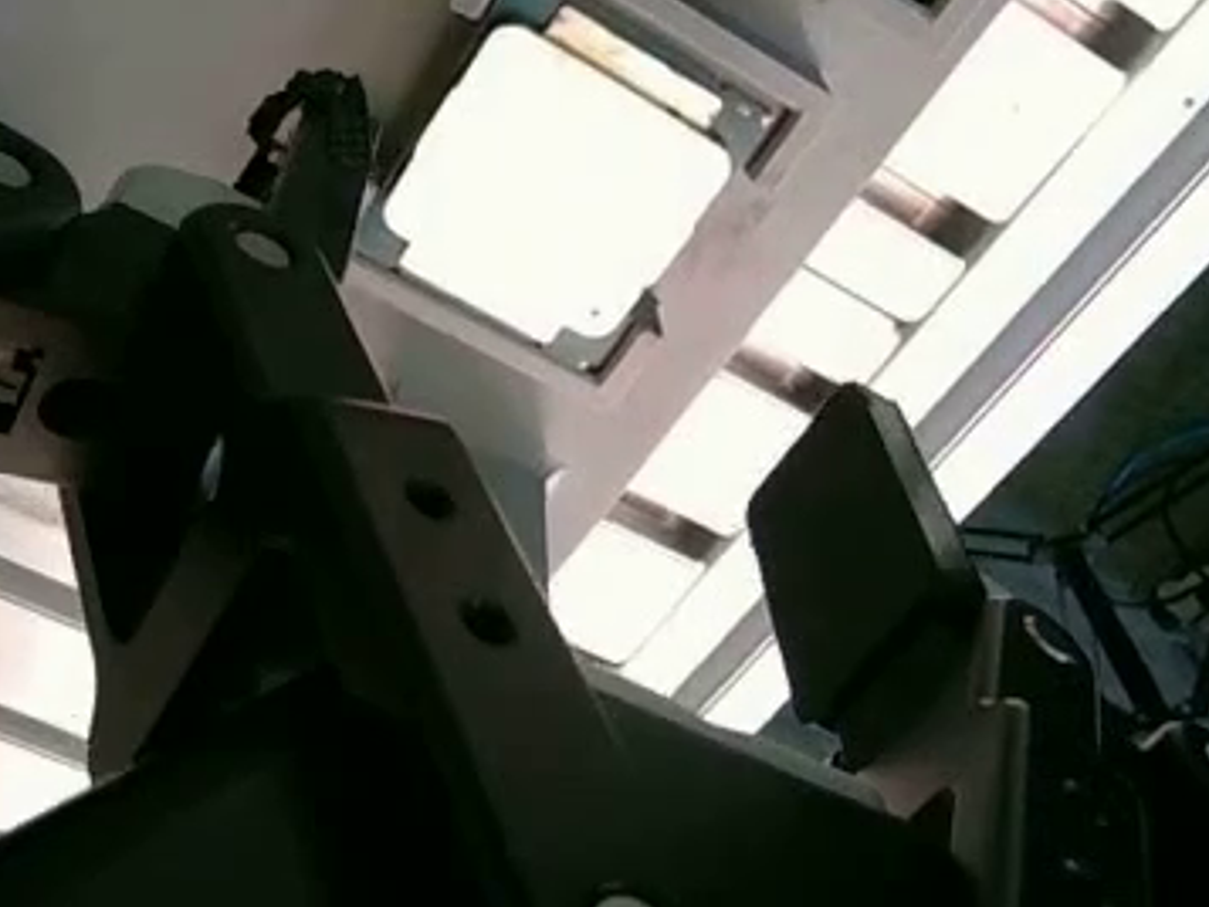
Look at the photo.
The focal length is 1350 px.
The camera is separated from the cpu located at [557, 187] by 20.4 centimetres.
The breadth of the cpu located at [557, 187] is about 4.3 centimetres.
